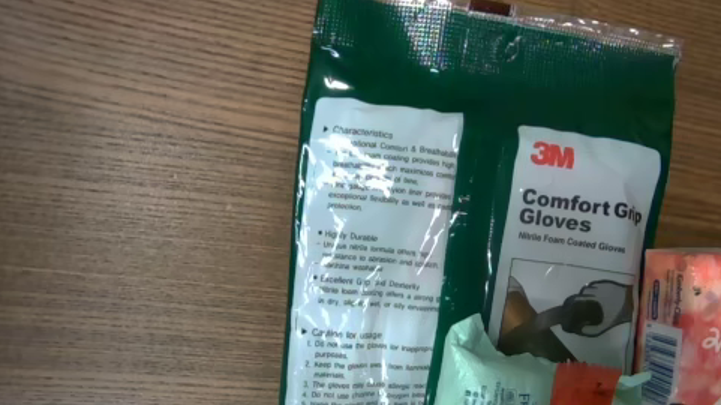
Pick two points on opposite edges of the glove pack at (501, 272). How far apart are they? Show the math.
Actual size ≈ 12.4 cm
Opposite edges: (292, 255), (636, 284)
Size in pixels = sqrt((636 - 292)^2 + (284 - 255)^2) = 345 px
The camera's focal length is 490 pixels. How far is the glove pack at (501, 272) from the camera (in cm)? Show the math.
Depth = focal length * actual size / size in pixels = 490 * 12.4 / 345 = 17.6 cm
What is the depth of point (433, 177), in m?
0.166
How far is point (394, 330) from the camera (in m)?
0.169
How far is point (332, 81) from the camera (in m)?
0.167
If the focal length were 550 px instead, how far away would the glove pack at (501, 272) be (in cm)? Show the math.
Depth = focal length * actual size / size in pixels = 550 * 12.4 / 345 = 19.8 cm
